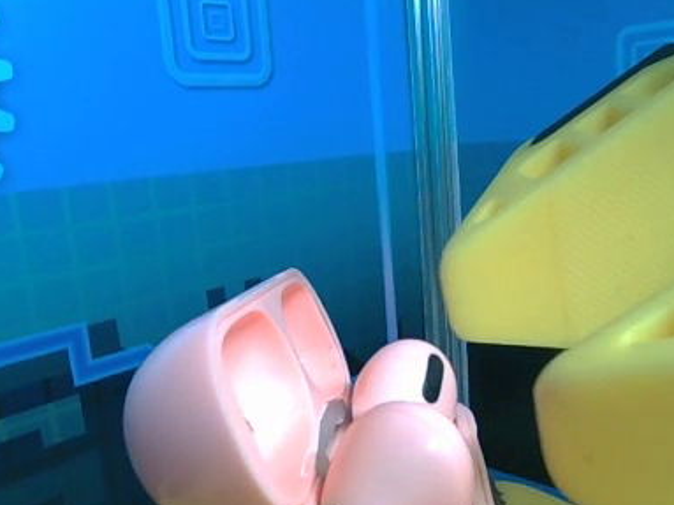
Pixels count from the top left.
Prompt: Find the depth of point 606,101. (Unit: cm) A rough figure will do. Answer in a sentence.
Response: The distance between the lens and point 606,101 is 12 cm.

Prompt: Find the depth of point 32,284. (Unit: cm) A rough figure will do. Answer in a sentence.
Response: The distance between the lens and point 32,284 is 53 cm.

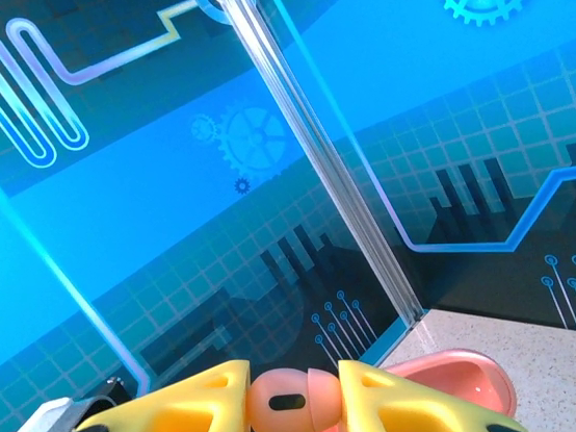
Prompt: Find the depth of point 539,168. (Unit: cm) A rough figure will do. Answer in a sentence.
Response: The distance between the lens and point 539,168 is 52 cm.

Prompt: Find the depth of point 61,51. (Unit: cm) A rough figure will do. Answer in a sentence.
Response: The distance between the lens and point 61,51 is 63 cm.

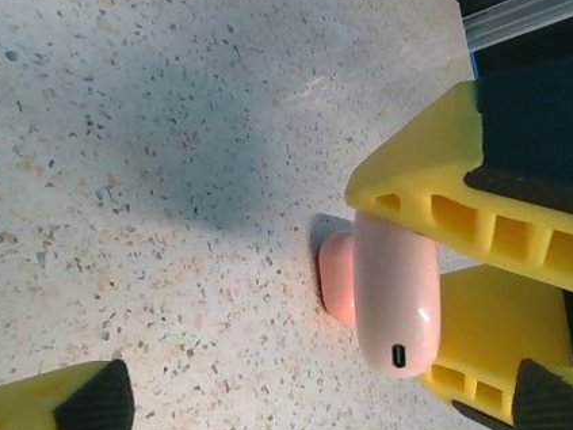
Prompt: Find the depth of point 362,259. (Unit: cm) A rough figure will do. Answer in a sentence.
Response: The distance between the lens and point 362,259 is 12 cm.

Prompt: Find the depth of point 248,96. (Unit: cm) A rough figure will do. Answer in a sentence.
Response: The distance between the lens and point 248,96 is 24 cm.

